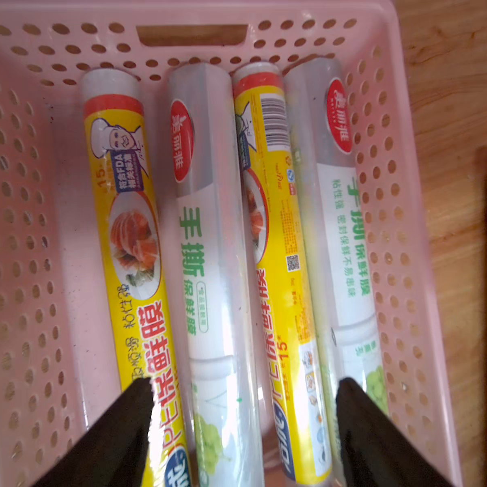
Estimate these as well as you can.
Centering the tool tip on the pink basket at column 6, row 210 calls for a sideways translation of 13 cm left.
Ignoring sideways offset, the pink basket at column 6, row 210 is ahead of the fingertips along the gripper's pointing direction by 8 cm.
To face the pink basket at column 6, row 210 head-on, the arm should shift in its camera frame up.
